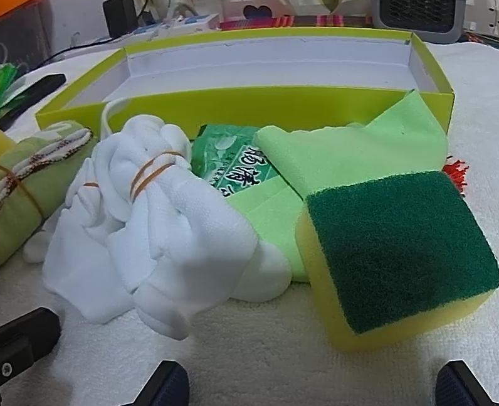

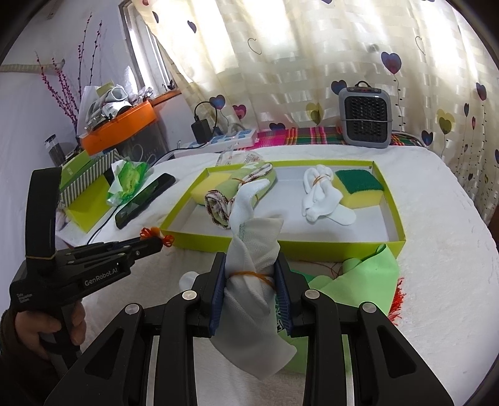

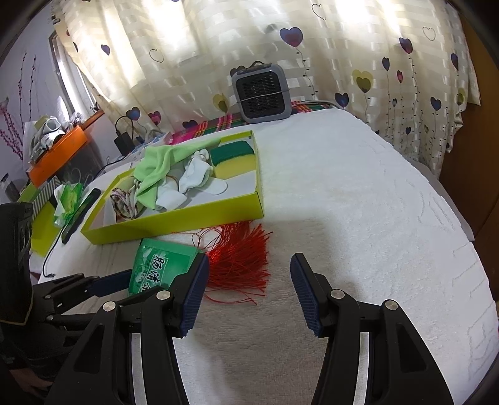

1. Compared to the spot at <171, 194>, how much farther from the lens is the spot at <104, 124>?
approx. 289 millimeters
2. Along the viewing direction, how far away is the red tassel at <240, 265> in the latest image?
approx. 154 millimeters
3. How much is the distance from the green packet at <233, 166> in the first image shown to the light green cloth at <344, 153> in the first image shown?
approx. 49 millimeters
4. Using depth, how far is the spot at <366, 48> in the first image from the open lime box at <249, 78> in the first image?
approx. 106 millimeters
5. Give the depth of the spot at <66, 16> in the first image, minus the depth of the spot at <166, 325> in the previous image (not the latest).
585 millimeters
